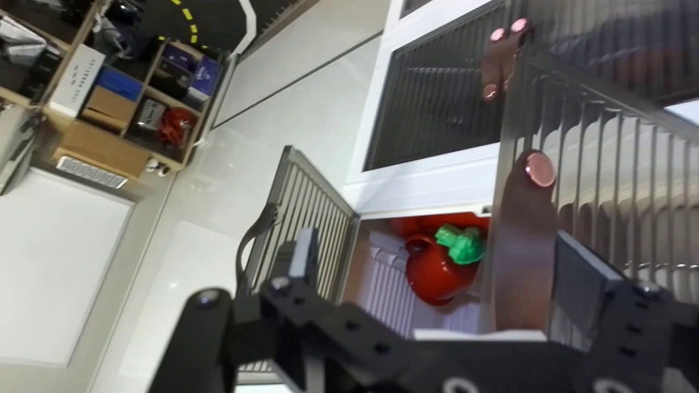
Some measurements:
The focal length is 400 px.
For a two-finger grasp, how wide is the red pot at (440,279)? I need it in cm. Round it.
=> 9 cm
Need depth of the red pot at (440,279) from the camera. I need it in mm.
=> 580 mm
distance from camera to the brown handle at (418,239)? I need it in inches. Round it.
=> 23 in
